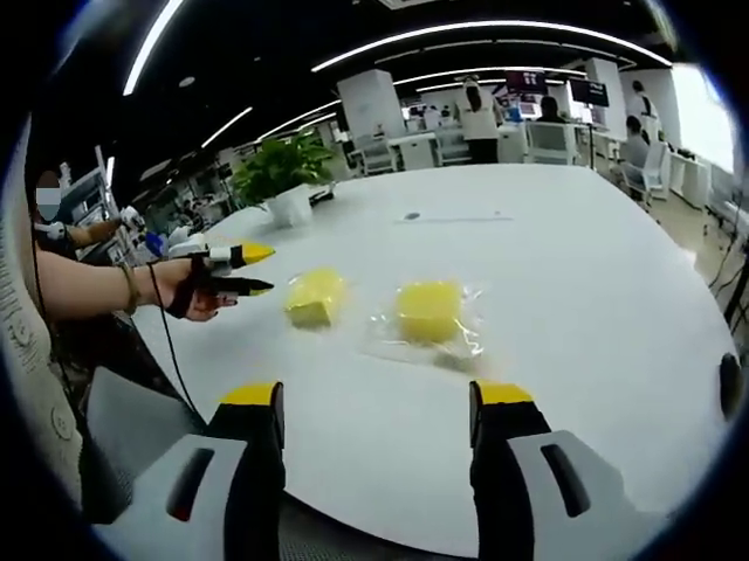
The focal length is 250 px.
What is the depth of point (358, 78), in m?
4.17
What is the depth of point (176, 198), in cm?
408.8
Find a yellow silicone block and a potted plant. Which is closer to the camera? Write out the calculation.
Yellow silicone block: pixel (427, 306), depth ≈ 27.9 cm
Potted plant: pixel (279, 174), depth ≈ 68.8 cm
Depths: 27.9 < 68.8
Answer: yellow silicone block
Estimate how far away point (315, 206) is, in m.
1.00
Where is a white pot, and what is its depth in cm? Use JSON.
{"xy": [289, 209], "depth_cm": 79.2}
